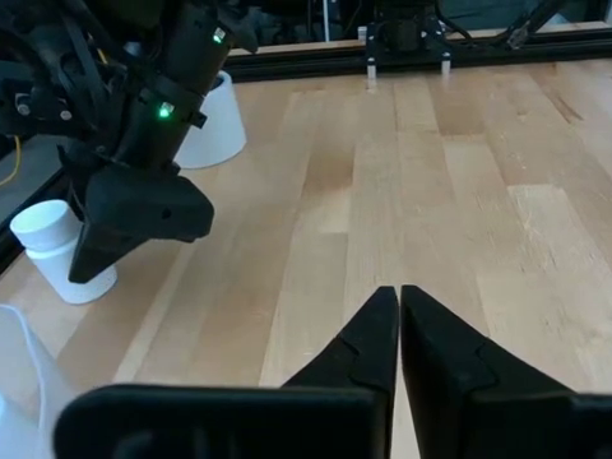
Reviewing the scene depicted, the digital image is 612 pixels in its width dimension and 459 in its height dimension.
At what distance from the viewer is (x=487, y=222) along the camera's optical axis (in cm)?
32.3

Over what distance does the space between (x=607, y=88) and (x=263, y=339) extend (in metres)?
0.52

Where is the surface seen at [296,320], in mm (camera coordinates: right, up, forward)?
(-6, -61, 277)

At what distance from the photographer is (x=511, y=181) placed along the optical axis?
361 mm

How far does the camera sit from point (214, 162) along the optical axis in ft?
1.49

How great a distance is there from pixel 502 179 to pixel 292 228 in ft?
0.65

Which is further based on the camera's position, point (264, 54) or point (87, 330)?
point (264, 54)

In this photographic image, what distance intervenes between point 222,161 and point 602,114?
427mm

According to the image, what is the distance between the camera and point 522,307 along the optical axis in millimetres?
255

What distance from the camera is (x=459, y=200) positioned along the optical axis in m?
0.35

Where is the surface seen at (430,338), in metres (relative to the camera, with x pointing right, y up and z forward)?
(0.022, -0.020, 0.072)

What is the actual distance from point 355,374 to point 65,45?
0.862ft

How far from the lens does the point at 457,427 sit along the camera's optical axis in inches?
2.30

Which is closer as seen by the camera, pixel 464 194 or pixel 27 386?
pixel 27 386

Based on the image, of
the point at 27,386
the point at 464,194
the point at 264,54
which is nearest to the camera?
the point at 27,386

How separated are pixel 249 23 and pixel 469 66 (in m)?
0.42

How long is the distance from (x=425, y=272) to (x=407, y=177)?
126 mm

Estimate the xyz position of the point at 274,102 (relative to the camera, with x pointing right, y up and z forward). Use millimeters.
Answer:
(-41, 172, 568)

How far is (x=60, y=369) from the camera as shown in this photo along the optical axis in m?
0.28

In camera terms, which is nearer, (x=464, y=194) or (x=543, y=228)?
(x=543, y=228)

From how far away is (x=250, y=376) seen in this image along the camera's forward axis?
25.0 centimetres

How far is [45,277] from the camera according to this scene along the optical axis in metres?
0.32

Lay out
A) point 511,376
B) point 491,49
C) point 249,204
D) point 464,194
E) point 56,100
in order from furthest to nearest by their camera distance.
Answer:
1. point 491,49
2. point 249,204
3. point 464,194
4. point 56,100
5. point 511,376
